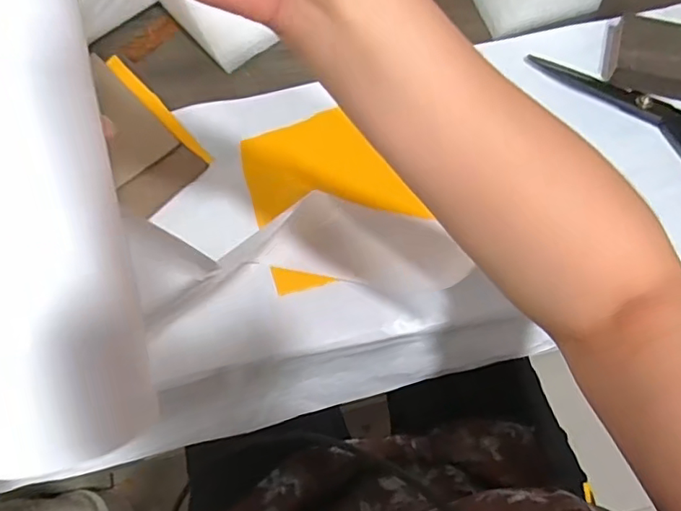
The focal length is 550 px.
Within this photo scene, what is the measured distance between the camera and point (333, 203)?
1.583ft

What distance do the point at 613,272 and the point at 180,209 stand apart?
0.367 metres

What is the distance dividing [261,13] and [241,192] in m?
0.288

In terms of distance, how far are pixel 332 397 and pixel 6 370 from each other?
0.348 meters

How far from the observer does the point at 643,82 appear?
0.521 metres

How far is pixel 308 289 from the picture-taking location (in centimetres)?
47.2

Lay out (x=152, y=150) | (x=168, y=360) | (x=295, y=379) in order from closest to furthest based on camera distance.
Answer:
(x=168, y=360), (x=295, y=379), (x=152, y=150)

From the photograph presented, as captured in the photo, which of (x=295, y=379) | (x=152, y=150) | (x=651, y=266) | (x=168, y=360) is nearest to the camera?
(x=651, y=266)

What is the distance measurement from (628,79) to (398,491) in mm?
442

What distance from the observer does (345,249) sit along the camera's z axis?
0.476m

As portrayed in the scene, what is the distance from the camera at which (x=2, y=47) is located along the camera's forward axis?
0.165m

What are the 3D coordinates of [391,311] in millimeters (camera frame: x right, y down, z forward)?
(43, 48, 459)

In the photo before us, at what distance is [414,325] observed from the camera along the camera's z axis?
45.6 cm

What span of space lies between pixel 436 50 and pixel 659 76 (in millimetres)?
383

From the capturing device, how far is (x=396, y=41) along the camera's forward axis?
23.5 centimetres

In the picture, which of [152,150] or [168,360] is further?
[152,150]

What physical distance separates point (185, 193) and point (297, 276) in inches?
5.04

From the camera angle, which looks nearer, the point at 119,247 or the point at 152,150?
the point at 119,247

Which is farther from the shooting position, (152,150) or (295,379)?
(152,150)

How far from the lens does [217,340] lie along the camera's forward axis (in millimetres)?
454

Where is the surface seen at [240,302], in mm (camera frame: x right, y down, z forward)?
(-83, 41, 469)

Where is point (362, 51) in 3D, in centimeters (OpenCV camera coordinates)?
(1.0, -8.3, 23.7)

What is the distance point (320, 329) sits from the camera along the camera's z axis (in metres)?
0.460
